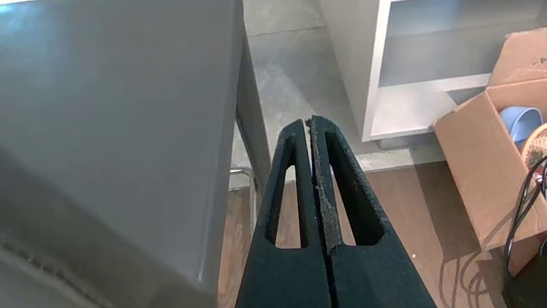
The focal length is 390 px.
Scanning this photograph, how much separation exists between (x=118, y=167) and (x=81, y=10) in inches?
9.54

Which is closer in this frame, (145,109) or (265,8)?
(145,109)

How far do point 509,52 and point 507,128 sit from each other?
15.9cm

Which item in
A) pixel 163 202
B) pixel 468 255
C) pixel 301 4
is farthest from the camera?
pixel 301 4

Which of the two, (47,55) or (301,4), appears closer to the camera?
(47,55)

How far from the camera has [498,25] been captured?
1062mm

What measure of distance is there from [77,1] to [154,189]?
0.974 ft

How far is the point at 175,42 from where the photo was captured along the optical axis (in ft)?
1.237

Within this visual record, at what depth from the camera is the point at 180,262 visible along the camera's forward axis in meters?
0.237

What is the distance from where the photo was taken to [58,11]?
43.4 cm

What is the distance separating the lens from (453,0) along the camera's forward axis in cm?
101.3

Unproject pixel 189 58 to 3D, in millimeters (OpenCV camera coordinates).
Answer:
(-79, -89, 361)

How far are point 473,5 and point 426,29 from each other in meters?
0.133

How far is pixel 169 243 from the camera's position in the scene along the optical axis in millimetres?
246

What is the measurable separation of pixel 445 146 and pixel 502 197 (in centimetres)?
17.2

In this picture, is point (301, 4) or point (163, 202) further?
point (301, 4)

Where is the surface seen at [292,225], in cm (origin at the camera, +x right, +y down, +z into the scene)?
(4.4, 16.0, 87.7)

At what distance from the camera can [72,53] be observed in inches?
15.04

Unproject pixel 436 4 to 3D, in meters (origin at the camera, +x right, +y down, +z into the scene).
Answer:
(0.441, -0.403, 1.017)

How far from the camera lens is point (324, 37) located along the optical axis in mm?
1312

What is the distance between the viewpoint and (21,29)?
421 millimetres

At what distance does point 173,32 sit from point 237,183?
622 mm

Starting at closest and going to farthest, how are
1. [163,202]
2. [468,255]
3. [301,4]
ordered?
[163,202] → [468,255] → [301,4]
